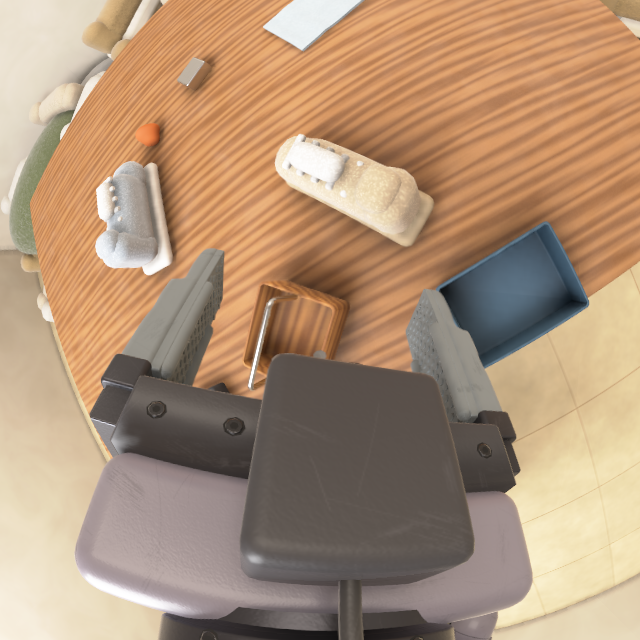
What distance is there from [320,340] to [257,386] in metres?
0.101

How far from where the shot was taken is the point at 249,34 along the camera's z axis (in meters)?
0.371

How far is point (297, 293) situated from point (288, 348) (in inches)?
3.74

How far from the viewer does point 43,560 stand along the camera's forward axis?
1.104m

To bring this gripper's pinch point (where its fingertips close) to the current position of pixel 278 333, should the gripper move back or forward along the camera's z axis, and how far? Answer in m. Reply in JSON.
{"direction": "forward", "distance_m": 0.248}

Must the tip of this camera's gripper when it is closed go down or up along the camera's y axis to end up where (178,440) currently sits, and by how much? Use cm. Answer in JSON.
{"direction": "down", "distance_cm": 3.8}

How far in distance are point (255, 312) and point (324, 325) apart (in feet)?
0.266

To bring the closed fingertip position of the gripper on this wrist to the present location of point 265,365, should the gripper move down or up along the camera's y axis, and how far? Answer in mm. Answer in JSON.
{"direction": "down", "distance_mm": 66}

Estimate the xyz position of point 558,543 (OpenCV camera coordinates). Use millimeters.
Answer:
(969, 908, 881)

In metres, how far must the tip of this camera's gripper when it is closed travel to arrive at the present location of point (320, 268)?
0.226

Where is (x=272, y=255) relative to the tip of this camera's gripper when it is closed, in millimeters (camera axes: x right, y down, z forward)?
(-59, -66, 242)

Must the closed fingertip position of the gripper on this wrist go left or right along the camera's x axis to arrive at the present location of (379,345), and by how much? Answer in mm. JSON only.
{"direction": "right", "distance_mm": 65}

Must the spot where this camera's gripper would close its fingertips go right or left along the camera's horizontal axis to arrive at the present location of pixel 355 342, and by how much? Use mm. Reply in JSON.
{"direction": "right", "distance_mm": 40}

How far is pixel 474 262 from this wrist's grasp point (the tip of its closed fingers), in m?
0.229

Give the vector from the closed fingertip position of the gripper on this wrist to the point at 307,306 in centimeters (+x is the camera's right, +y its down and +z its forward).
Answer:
(-1.5, -0.3, 23.0)

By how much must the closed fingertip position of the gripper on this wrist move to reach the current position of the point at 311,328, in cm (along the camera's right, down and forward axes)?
(-1.1, 2.3, 23.1)

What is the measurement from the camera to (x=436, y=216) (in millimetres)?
323

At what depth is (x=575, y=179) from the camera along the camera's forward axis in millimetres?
258

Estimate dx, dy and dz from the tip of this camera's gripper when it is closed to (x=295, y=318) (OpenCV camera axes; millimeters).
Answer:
(-30, 11, 237)

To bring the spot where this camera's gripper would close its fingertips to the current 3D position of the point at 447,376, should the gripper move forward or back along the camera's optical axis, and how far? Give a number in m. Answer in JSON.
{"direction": "back", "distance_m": 0.047}
